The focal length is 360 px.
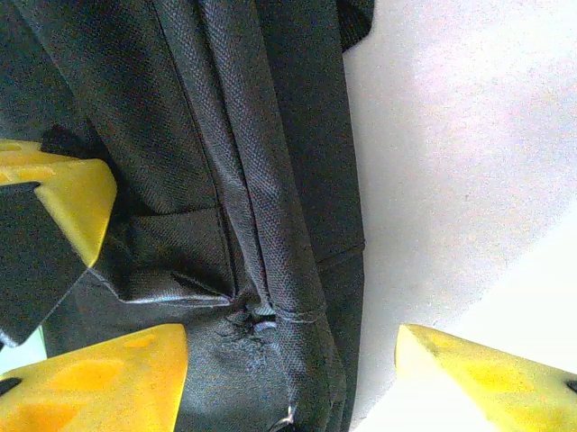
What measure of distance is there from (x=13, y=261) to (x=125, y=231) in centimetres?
6.4

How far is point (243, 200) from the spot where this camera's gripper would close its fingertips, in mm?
46

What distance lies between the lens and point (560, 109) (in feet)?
0.400

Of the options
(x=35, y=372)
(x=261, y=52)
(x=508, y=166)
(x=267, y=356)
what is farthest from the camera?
(x=267, y=356)

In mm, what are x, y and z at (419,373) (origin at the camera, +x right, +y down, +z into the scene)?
(30, 35, 79)

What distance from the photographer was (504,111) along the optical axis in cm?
13.1

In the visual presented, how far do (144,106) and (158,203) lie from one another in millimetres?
42

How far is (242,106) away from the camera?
101 millimetres

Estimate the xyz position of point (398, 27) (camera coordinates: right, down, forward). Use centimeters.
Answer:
(4.6, -7.8, 14.5)

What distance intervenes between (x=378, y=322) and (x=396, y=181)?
0.244ft

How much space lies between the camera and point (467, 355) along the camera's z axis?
0.240 feet

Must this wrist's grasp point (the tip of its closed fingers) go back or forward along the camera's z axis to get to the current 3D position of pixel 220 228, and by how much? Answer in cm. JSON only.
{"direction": "forward", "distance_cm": 6.0}

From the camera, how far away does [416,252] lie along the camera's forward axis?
0.163 m

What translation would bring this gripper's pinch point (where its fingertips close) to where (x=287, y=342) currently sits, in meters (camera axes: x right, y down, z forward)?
(-0.001, 0.009, 0.024)

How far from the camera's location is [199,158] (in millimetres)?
149

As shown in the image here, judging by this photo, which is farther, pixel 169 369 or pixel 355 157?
pixel 355 157

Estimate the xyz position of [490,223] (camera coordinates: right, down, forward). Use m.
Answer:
(0.083, 0.003, 0.143)

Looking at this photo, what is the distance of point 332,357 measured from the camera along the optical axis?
4.97 inches

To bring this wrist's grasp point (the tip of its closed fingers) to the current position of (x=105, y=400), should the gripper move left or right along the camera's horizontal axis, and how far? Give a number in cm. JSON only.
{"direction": "left", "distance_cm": 3.1}

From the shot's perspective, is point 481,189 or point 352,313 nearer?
point 481,189

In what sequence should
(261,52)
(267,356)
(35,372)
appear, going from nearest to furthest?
(35,372) → (261,52) → (267,356)

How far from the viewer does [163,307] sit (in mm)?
196

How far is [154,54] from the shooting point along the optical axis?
0.453 ft

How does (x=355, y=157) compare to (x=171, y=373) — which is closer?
(x=171, y=373)

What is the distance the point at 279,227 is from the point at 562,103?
107 millimetres

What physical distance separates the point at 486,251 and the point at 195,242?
0.125 m

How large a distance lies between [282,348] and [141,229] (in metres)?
0.090
